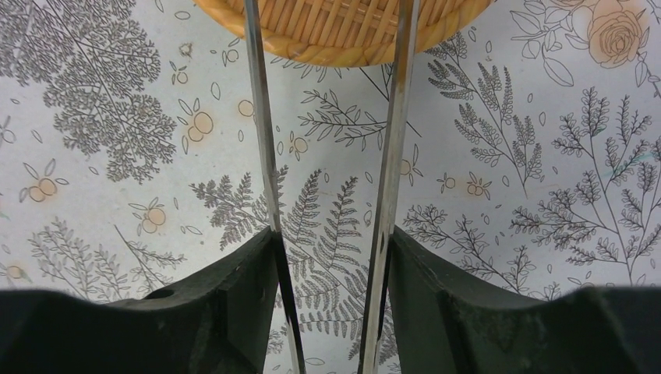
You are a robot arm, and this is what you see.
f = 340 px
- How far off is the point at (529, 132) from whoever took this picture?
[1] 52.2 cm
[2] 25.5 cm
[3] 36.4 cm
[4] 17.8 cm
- [4] 17.8 cm
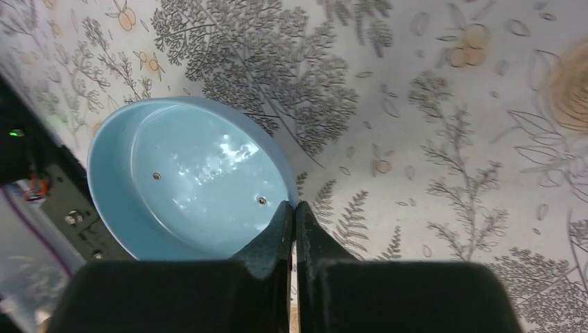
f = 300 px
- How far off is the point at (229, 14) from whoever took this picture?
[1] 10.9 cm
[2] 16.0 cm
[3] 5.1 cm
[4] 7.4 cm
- [2] 16.0 cm
